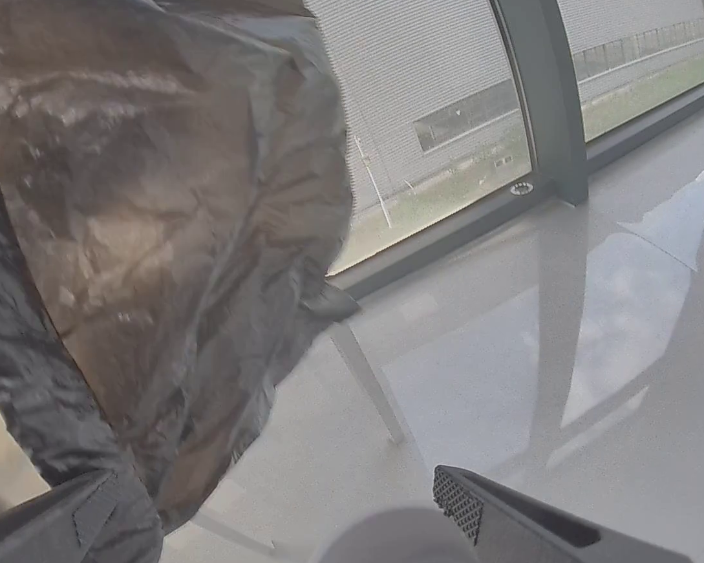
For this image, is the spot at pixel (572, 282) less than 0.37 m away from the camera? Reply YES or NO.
NO.

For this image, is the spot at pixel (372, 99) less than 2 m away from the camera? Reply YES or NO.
YES.

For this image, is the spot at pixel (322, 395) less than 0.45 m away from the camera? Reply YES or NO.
NO.

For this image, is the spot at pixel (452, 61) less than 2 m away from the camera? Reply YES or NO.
YES.

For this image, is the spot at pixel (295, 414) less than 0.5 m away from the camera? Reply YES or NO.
NO.

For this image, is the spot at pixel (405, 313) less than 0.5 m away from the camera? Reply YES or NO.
NO.

